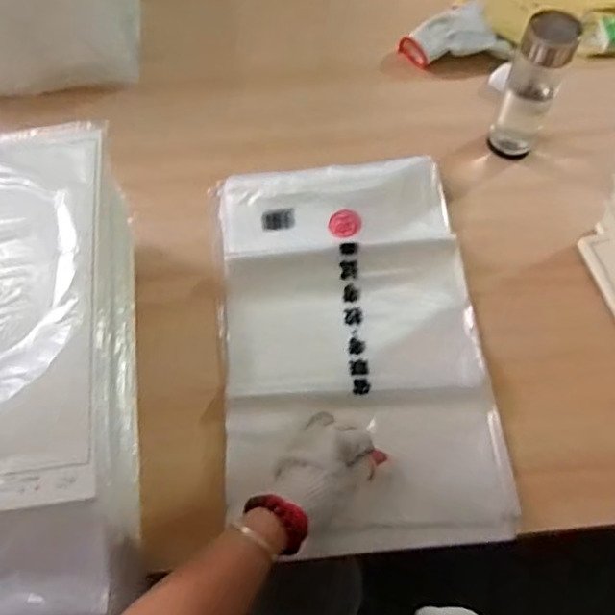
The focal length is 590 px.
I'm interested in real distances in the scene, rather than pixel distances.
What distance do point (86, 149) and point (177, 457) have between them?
0.338m

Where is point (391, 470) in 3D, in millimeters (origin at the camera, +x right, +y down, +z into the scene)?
(87, 169, 611)

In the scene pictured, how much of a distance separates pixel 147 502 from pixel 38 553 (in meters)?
0.185

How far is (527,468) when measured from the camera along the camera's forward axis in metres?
0.622

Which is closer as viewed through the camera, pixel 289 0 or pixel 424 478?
pixel 424 478

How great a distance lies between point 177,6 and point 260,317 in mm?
607

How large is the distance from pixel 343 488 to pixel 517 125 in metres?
0.524

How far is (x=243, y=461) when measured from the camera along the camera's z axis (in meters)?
0.617

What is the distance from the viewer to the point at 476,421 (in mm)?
634

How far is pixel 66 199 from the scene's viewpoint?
22.28 inches

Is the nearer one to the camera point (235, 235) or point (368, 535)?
point (368, 535)

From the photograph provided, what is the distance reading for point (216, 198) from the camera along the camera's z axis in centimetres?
79.3

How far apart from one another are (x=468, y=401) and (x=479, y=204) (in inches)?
11.56

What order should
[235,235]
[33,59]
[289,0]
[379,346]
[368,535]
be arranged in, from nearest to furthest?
[368,535]
[379,346]
[235,235]
[33,59]
[289,0]

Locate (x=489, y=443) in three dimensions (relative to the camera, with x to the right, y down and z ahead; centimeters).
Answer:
(19.3, 14.4, 62.4)

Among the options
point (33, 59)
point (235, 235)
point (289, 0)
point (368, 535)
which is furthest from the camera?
point (289, 0)

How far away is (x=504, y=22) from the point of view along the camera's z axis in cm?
92.4

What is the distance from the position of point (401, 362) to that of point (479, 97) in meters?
0.475

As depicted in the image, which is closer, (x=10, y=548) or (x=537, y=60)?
(x=10, y=548)

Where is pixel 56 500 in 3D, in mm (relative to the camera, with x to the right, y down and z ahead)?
(-188, 144, 440)

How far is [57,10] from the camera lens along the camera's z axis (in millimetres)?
817

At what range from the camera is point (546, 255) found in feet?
2.483

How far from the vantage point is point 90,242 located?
547 millimetres
